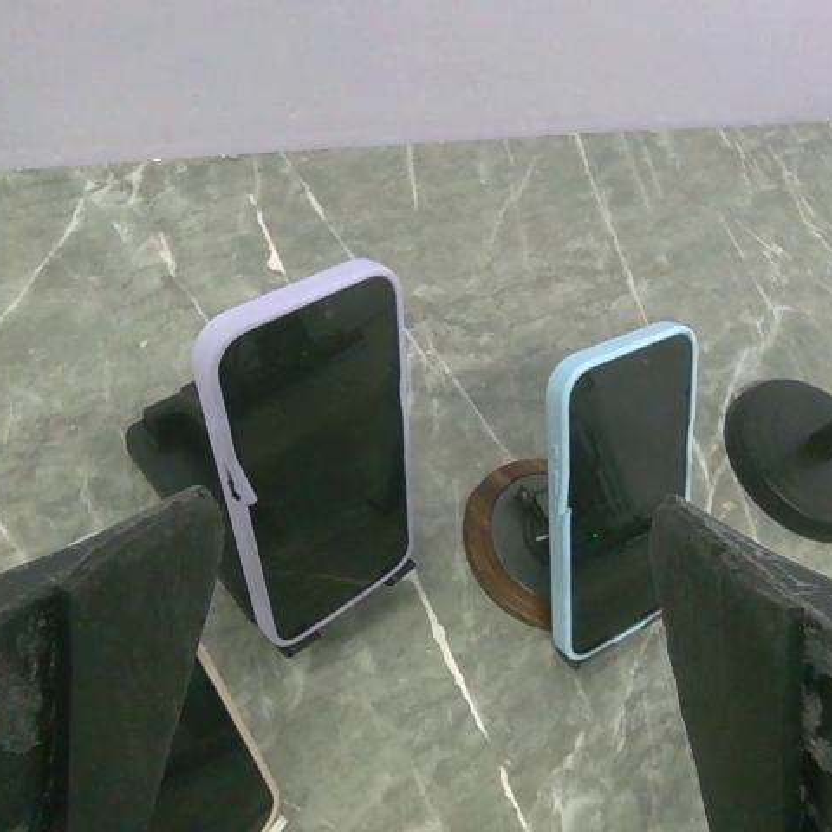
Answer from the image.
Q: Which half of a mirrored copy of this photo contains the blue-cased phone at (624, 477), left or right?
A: left
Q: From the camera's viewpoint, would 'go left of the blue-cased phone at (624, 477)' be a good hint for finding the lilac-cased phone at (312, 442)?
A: yes
